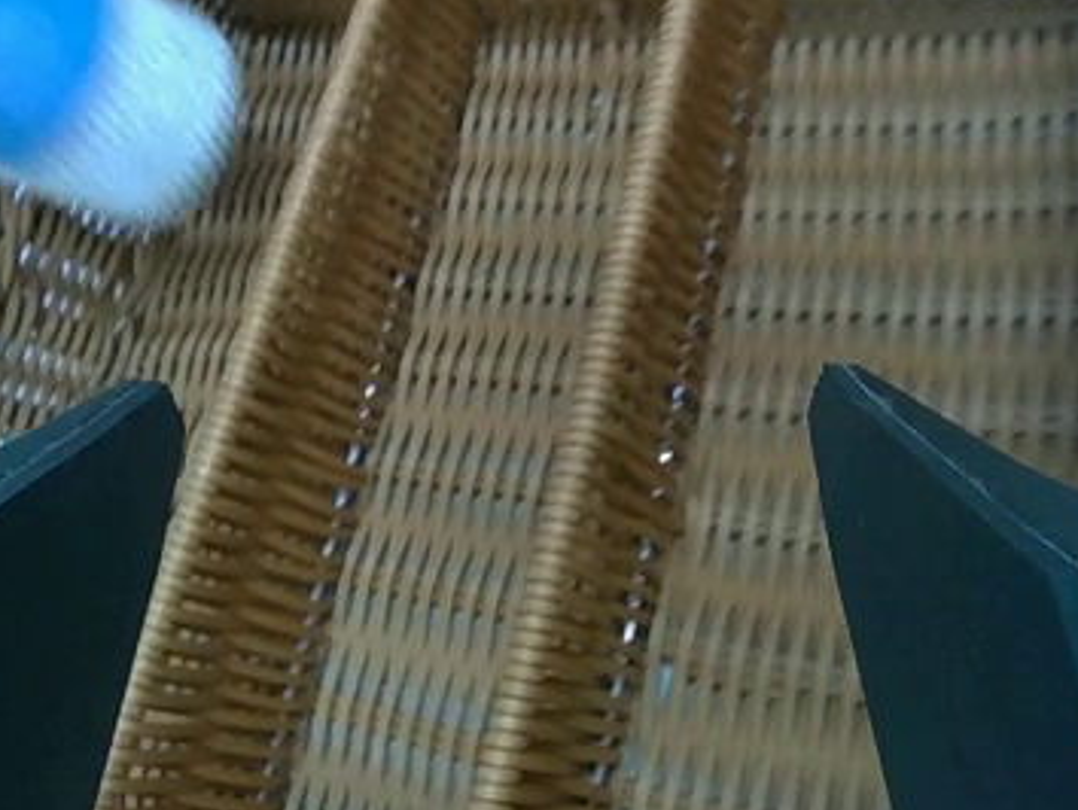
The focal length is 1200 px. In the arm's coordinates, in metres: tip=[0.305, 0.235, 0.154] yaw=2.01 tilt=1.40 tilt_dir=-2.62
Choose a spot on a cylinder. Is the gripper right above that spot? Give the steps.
Cylinder: at (13, 53)
Spot straight below the gripper: (771, 597)
Error right in the picture ≈ -0.115 m
Error up in the picture ≈ 0.099 m
Picture right, in the arm's axes = (cos(yaw), sin(yaw)) = (cos(2.01), sin(2.01)) = (-0.425, 0.905)
Picture up, in the arm's axes = (-sin(yaw), cos(yaw)) = (-0.905, -0.425)
Move = error right × picture right + error up × picture up = -0.115 × (-0.425, 0.905) + 0.099 × (-0.905, -0.425) = (-0.041, -0.146) m
New position = tip + move = (0.305, 0.235) + (-0.041, -0.146) = (0.264, 0.089) m
Distance to move = √((-0.041)² + (-0.146)²) = 0.152 m
Lined up (within 0.02 m)? 0.152 ≥ 0.02, so no
